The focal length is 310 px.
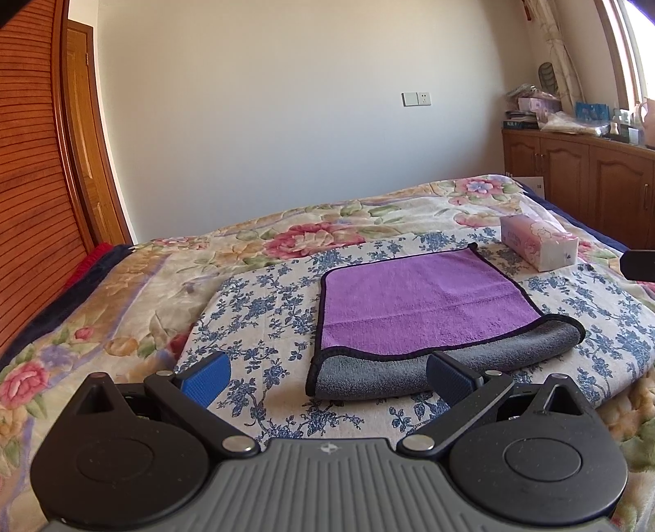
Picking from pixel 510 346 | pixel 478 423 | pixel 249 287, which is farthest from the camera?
pixel 249 287

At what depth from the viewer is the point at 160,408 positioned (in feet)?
0.255

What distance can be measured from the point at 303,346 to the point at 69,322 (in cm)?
53.6

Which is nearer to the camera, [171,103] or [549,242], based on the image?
[549,242]

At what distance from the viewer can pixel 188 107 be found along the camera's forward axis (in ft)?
4.581

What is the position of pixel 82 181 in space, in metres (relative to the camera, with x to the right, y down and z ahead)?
(-0.783, -0.323, 0.680)

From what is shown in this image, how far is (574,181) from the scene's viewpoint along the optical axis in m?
1.064

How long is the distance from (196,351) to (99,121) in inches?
74.36

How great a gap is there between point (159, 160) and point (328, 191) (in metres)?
1.055

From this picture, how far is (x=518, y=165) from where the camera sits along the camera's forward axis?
149.9cm

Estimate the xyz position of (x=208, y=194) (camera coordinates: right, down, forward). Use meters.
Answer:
(-0.724, -0.529, 1.651)

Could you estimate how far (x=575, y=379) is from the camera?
21.5cm

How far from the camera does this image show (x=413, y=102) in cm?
148.6

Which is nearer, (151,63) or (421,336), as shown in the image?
(421,336)

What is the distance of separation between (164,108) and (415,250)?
5.555 ft

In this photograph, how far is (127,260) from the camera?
752 millimetres

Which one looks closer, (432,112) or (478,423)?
(478,423)

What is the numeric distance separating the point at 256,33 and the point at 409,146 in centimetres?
112.3

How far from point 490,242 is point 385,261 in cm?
22.9

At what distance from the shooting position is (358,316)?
1.287ft

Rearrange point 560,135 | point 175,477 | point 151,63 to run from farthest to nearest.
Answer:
1. point 151,63
2. point 560,135
3. point 175,477

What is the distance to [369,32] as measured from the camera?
1280 mm

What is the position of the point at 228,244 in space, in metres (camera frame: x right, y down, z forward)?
(-0.306, -0.117, 0.869)
